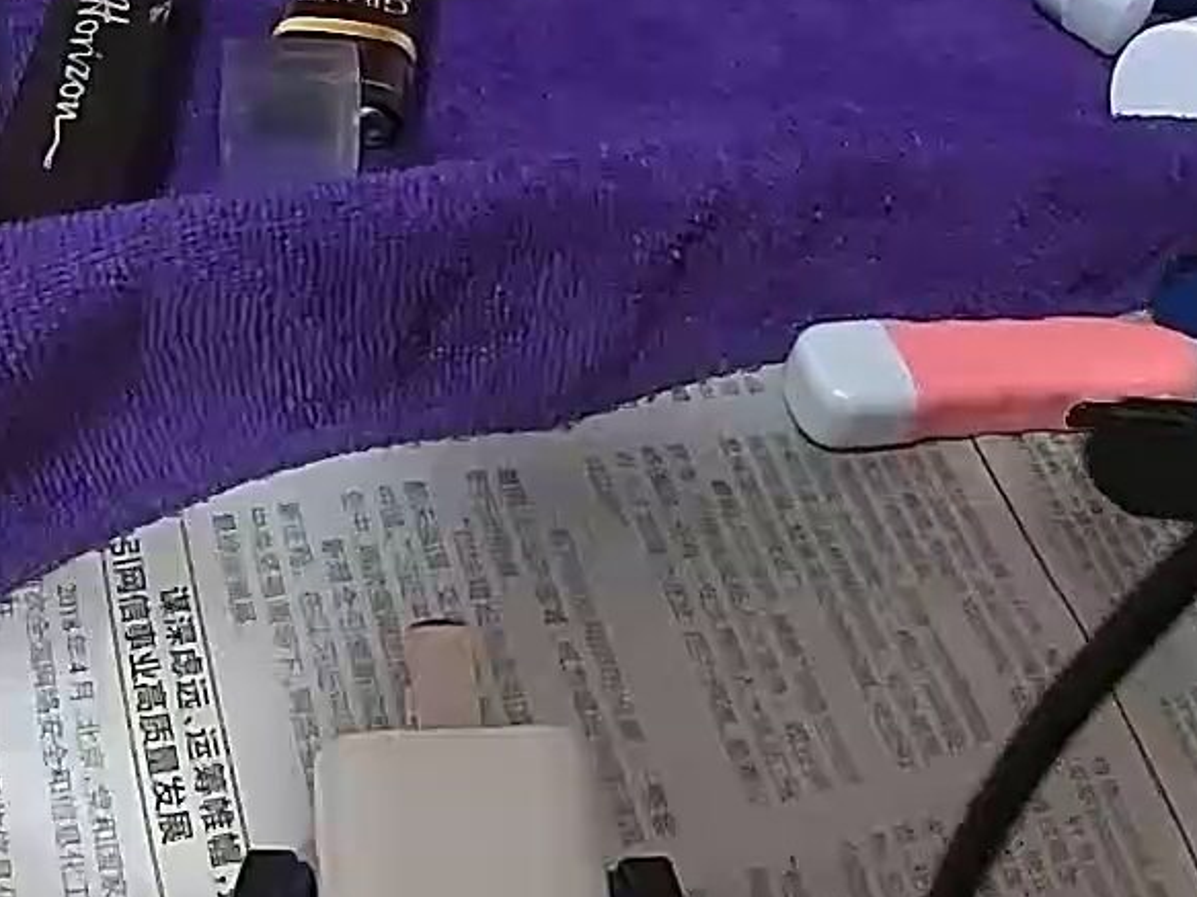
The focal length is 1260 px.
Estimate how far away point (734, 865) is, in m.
0.135
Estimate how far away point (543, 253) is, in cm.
14.1
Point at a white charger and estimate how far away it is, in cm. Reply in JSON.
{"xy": [452, 830], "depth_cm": 10.8}
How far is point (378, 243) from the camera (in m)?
0.133
